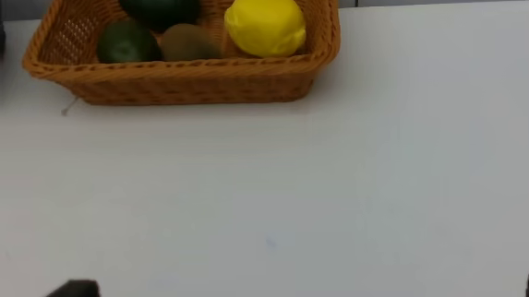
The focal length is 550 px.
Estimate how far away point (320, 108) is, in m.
0.557
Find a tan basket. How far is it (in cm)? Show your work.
Pixel: (186, 83)
Opposite edges: (30, 39), (339, 27)
Size in pixels = √((339 − 30)² + (39 − 27)²) = 309 px
Real size ≈ 29.9 cm
Distance from the camera = focal length × real size / size in pixels = 550 × 29.9 / 309 = 53.2 cm
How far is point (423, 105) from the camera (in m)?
0.548
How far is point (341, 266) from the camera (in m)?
0.427
